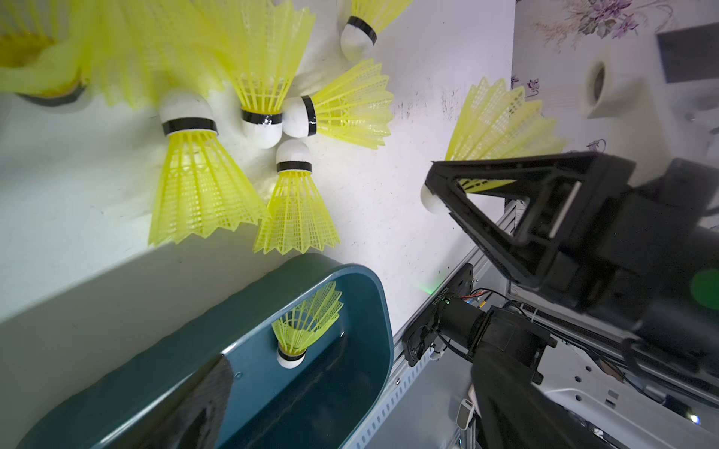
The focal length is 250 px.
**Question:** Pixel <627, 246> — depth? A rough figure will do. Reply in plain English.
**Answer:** Its depth is about 11 cm.

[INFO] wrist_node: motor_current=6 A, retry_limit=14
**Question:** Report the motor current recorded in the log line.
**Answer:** The recorded motor current is 6 A.

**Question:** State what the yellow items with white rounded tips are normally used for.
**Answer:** Playing badminton

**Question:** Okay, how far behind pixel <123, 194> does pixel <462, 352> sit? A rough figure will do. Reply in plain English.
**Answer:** It's 30 cm farther away.

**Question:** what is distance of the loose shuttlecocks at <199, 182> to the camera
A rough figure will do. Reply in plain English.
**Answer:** Close to 13 cm.

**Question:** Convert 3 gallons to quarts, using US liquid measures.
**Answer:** 3 US gallons equal 12 quarts.

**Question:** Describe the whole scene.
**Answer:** Several yellow shuttlecocks lie on a white surface, next to a blue-green container with another one inside. On the right, a black robotic gripper is by one more shuttlecock, with cables and other hardware below it.

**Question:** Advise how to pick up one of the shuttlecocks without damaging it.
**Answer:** Grip it gently by the firm base

